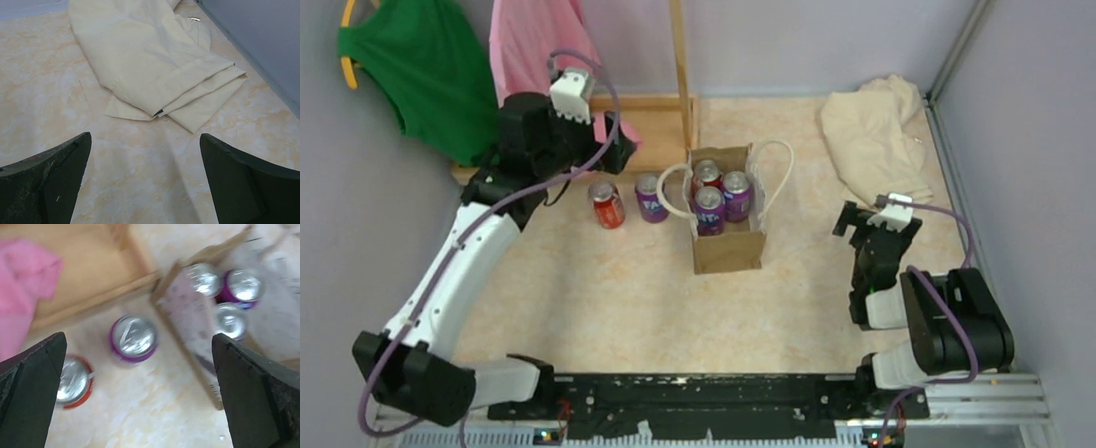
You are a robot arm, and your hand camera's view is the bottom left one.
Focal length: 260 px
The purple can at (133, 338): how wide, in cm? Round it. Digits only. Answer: 6
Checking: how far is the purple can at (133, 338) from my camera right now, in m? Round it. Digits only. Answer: 0.33
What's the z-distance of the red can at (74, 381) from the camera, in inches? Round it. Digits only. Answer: 12
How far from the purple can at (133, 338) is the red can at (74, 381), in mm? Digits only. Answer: 88
